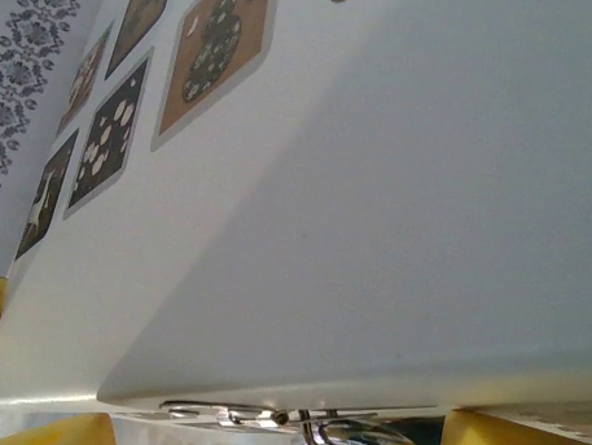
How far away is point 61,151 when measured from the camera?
167 mm

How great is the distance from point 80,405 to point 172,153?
0.050m

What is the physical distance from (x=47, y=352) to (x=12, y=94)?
66.6 cm

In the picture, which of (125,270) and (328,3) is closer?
(328,3)

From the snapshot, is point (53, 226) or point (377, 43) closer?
point (377, 43)

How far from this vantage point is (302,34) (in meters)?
0.072

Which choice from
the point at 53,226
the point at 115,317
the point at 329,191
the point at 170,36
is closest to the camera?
the point at 329,191

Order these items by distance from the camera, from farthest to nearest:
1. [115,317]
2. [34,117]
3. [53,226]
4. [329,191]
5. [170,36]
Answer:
[34,117] → [53,226] → [170,36] → [115,317] → [329,191]

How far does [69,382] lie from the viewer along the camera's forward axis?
0.092 metres

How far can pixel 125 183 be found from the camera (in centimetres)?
10.7

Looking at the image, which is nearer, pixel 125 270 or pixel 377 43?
pixel 377 43

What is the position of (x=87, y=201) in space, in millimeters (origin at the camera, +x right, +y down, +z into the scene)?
(-51, -5, 123)

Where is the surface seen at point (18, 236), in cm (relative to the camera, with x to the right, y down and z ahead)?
(-37.0, 1.9, 66.3)

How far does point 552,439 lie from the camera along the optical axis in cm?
7.7

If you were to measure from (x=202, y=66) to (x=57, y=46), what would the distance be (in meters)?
0.705

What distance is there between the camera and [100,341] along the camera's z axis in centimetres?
8.9

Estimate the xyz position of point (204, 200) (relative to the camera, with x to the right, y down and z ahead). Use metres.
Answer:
(-0.014, -0.003, 0.080)

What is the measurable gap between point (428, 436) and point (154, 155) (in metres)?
0.079

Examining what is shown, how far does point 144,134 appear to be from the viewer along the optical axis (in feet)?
0.356

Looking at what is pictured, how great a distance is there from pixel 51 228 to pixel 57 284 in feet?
0.097

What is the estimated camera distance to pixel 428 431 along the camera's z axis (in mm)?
102

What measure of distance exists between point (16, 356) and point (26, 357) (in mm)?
11

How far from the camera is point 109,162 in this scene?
0.120 metres
